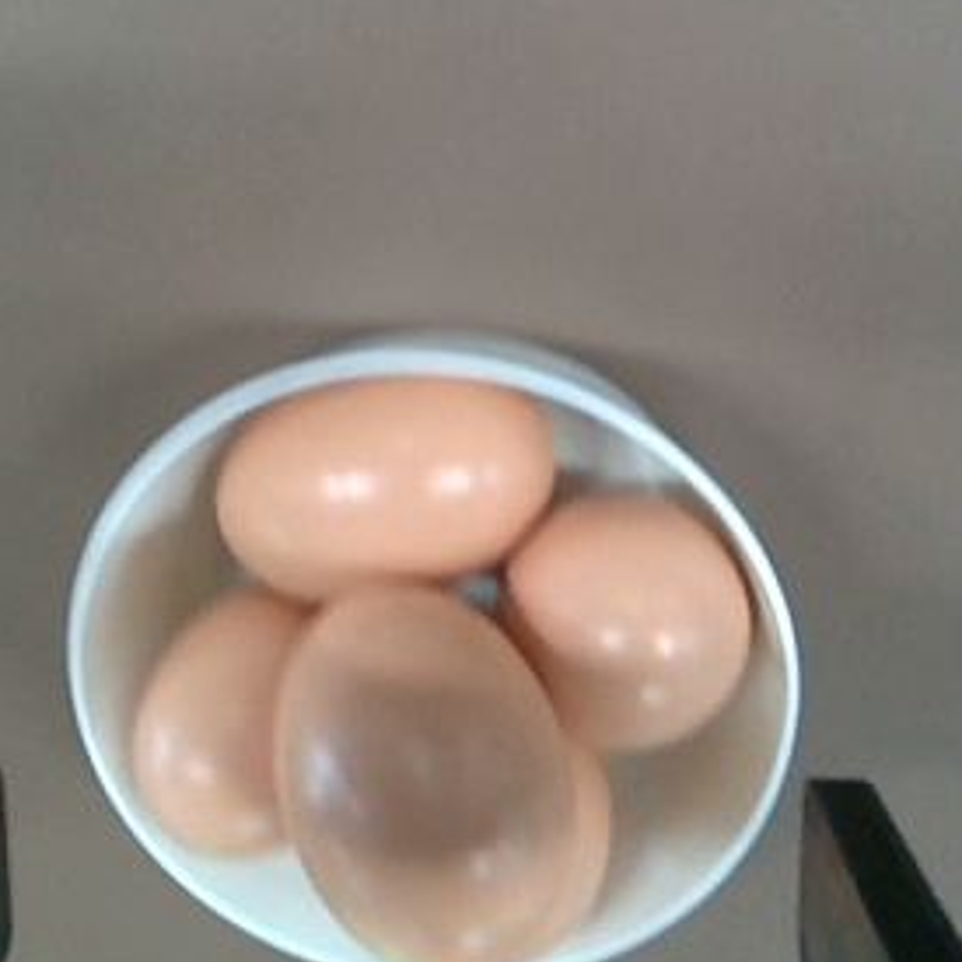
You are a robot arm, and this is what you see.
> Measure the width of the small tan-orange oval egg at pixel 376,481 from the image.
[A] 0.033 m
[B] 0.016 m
[A]
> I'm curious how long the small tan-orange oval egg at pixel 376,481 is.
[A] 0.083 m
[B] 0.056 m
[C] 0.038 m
[B]
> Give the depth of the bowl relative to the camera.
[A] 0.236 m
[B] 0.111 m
[A]
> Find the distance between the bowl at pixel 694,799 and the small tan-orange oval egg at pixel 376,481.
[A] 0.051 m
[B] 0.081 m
[B]
